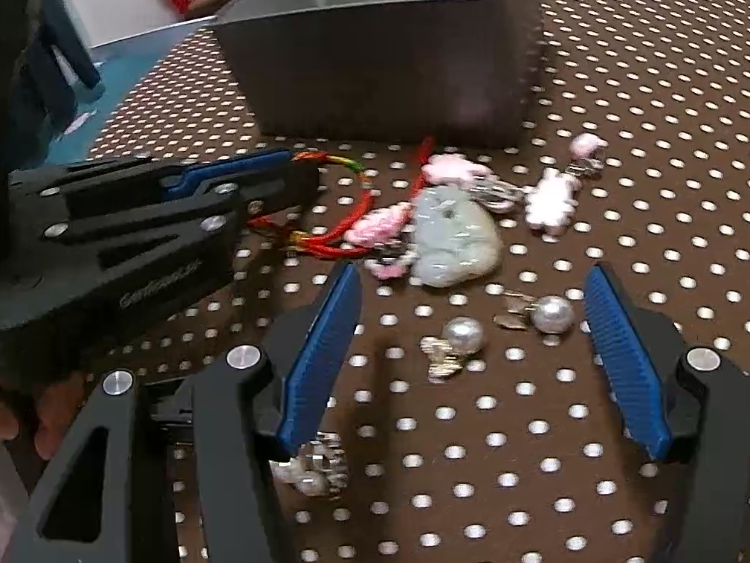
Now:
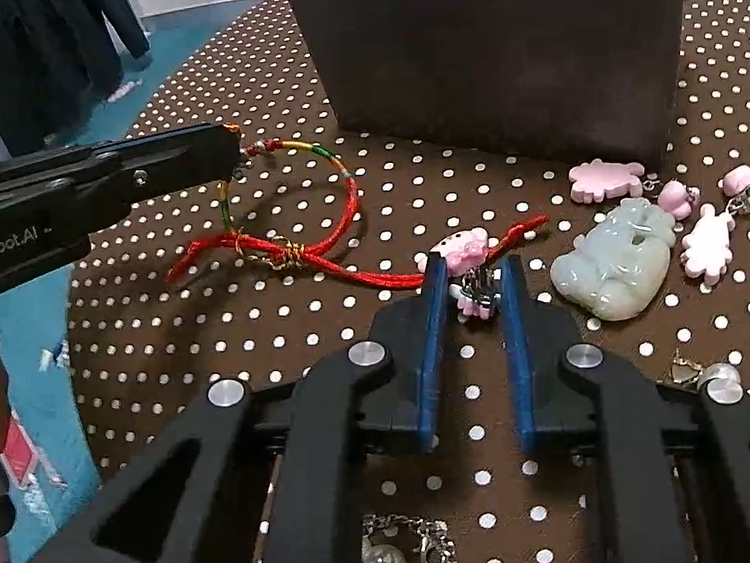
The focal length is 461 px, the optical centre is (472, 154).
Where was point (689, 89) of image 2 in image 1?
[556, 74]
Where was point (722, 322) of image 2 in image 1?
[563, 265]
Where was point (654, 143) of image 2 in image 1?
[506, 126]
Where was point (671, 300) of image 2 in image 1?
[517, 249]
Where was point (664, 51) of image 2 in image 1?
[495, 44]
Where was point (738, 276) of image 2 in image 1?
[581, 227]
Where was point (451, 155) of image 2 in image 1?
[347, 147]
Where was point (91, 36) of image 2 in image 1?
[45, 70]
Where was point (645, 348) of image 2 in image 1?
[493, 288]
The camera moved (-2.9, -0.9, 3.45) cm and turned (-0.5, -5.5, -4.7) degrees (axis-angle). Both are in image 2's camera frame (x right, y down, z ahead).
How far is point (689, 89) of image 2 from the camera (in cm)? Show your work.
In image 1: (556, 74)
Lens distortion: too large to triangulate
Estimated depth: about 18.5 cm
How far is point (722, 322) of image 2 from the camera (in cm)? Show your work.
In image 1: (563, 265)
Lens distortion: too large to triangulate
Estimated depth: about 10.8 cm
